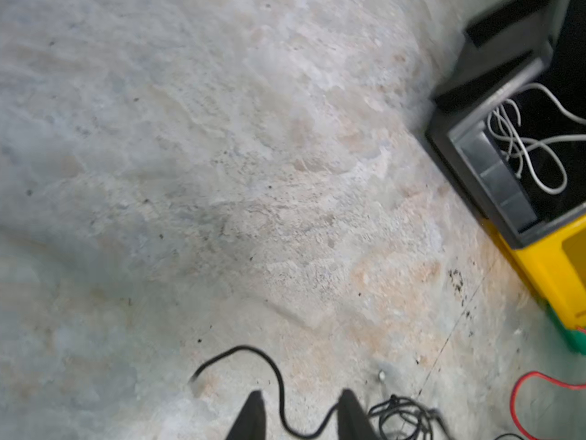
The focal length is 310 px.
Operator: Is the left half of the image free of the black bin near 539,38?
Robot: Yes
Operator: Turned upside down by a half turn, would the image show the black bin near 539,38 in its left half?
Robot: Yes
